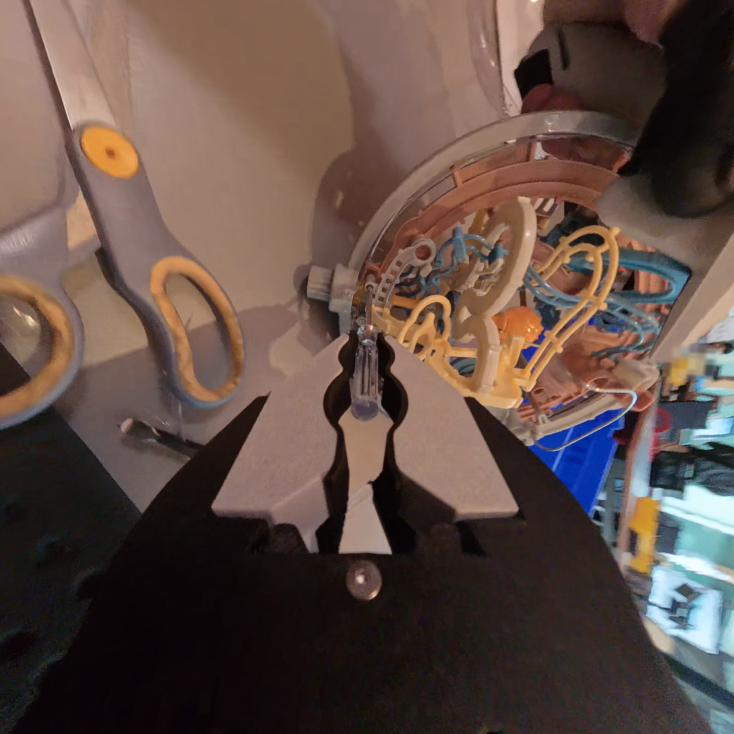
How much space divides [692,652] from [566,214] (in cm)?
525.6

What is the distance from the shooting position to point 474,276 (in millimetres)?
155

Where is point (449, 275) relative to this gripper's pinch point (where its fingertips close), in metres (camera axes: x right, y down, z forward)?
(0.044, -0.034, 0.012)

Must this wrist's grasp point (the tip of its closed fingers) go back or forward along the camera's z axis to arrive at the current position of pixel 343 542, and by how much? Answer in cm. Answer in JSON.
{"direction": "forward", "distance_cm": 9.8}

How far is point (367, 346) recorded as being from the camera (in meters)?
0.132

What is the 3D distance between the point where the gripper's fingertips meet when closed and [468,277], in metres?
0.059

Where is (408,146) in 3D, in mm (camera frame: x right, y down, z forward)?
(32, -171, 239)

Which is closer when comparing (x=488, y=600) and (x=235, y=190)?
(x=488, y=600)

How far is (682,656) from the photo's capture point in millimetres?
2768

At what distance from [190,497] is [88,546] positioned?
10.7 centimetres

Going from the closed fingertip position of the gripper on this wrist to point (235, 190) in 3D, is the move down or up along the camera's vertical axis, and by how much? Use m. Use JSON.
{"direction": "up", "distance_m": 0.077}

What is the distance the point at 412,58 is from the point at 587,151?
167mm

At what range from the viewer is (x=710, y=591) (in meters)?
4.162

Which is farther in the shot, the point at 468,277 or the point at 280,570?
the point at 468,277

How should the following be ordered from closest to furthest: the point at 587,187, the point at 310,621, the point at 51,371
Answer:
the point at 310,621
the point at 51,371
the point at 587,187

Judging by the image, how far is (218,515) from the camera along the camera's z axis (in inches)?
2.46

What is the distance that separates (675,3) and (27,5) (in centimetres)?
22.8

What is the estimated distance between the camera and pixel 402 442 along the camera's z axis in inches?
3.11

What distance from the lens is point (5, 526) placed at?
0.108m

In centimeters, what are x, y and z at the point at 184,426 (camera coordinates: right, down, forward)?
(-9.5, 3.1, 16.0)

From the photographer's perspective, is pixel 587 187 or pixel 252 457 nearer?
pixel 252 457

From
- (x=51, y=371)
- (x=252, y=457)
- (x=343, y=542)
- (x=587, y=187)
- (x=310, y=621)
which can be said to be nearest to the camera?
(x=310, y=621)

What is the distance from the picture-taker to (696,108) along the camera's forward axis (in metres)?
0.106

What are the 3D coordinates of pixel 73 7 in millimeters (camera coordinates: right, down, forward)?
(-110, -135, 115)

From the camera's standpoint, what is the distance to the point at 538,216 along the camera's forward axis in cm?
15.7

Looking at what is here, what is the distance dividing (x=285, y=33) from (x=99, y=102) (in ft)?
0.365

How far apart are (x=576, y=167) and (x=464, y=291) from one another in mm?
77
